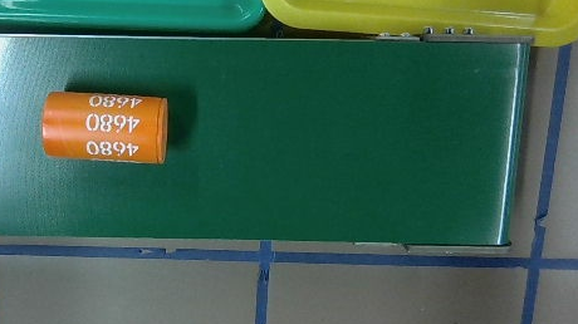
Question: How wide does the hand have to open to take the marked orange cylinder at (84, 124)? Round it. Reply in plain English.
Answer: A grasp on the marked orange cylinder at (84, 124) requires a jaw opening of about 2 in.

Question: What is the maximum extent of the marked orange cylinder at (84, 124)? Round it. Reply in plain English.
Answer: At full length, the marked orange cylinder at (84, 124) measures close to 3 in.

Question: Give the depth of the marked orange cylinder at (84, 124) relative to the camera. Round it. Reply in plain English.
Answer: The distance from the camera to the marked orange cylinder at (84, 124) comes out to 15 in.

